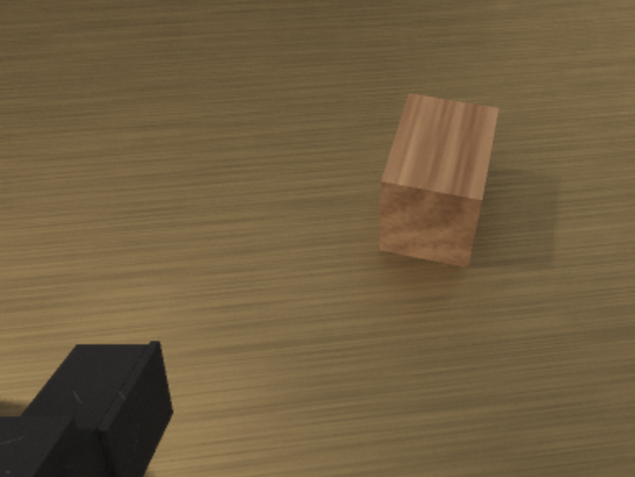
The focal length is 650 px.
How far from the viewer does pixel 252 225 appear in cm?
22.5

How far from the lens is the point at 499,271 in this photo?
0.679 ft

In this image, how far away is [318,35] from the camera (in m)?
0.285

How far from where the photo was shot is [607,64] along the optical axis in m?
0.264

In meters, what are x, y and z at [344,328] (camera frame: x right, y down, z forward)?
(0.008, 0.027, 0.199)

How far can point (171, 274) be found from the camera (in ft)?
0.706

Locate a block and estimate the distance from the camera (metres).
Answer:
[436, 179], 0.187 metres

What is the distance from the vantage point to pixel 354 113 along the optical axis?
25.4 centimetres

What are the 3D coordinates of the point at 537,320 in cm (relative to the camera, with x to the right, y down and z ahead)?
(6.8, 2.5, 19.6)

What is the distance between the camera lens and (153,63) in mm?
279

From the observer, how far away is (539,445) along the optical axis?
174mm
